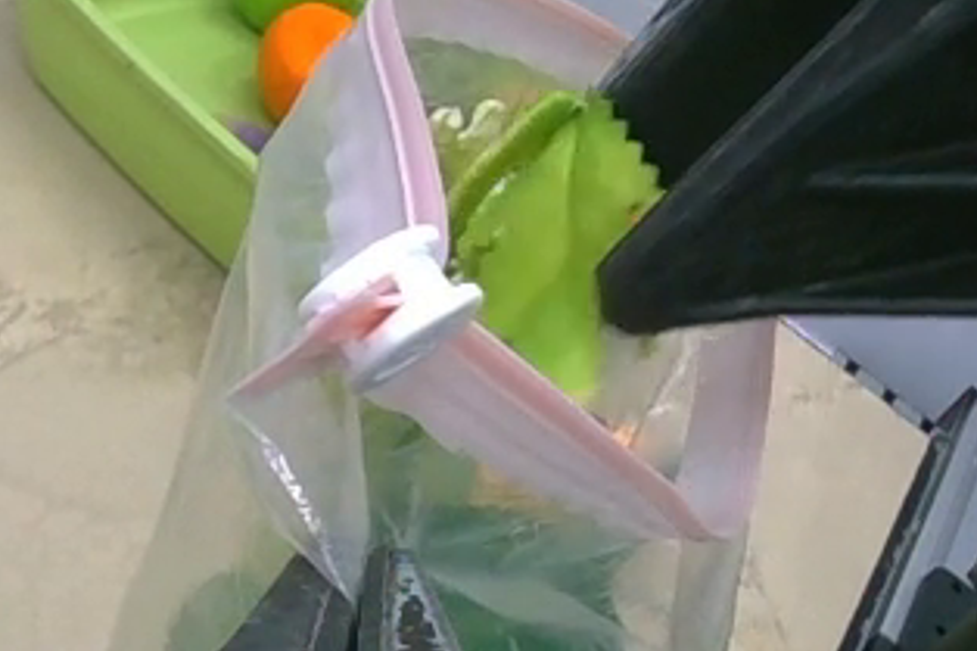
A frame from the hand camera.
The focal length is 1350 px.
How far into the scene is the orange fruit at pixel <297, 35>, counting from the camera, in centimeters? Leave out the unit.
72.2

